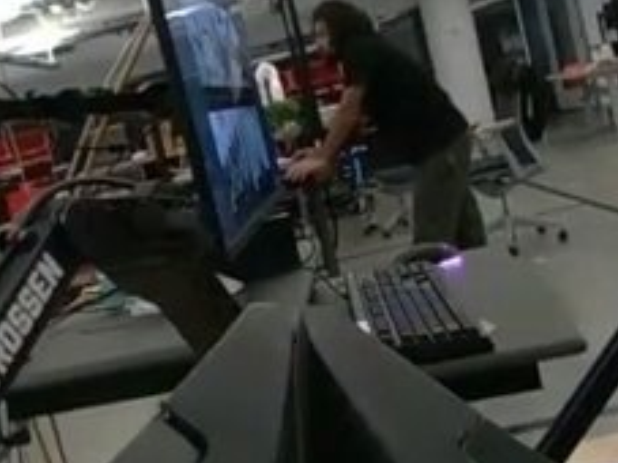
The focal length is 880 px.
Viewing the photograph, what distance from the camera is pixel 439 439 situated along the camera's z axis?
0.237ft

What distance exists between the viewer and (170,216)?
1.914 ft

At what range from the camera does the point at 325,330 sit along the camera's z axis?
0.320 ft

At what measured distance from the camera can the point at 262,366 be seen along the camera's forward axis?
87mm

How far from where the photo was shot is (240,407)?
0.077 meters

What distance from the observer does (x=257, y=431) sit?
0.072m

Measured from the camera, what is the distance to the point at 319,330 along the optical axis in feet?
0.320
